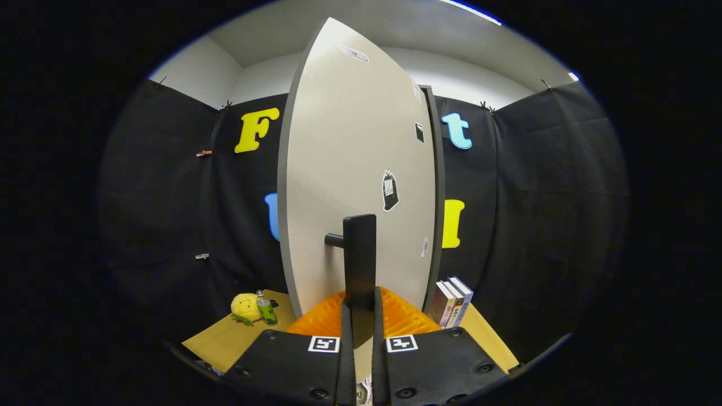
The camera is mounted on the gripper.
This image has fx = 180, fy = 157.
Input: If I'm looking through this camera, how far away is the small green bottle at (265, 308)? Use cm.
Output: 54.5 cm from the camera.
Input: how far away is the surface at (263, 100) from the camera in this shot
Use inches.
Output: It's roughly 33.9 in from the lens.
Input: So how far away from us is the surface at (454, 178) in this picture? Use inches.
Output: It's about 37.0 in away.
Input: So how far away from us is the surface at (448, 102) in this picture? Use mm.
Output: Depth: 924 mm.
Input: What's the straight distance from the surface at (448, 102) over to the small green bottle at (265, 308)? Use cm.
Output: roughly 160.2 cm
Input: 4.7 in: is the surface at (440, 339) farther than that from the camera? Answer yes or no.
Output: no
